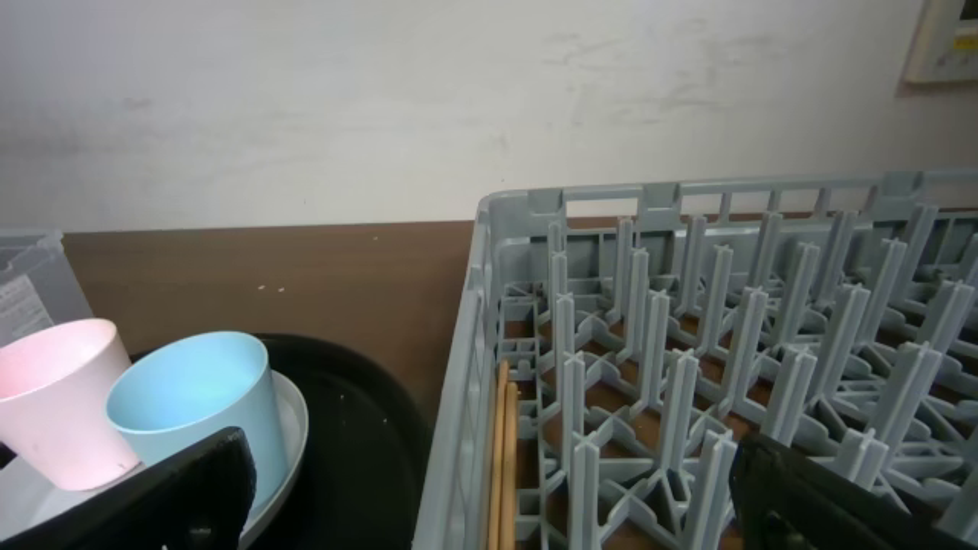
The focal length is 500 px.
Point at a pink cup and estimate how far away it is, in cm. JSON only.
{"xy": [55, 391], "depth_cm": 26.1}
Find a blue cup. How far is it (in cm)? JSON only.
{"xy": [194, 390], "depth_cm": 28.7}
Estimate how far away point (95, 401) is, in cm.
27.7
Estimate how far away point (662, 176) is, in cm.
58.7
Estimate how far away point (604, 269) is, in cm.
45.1
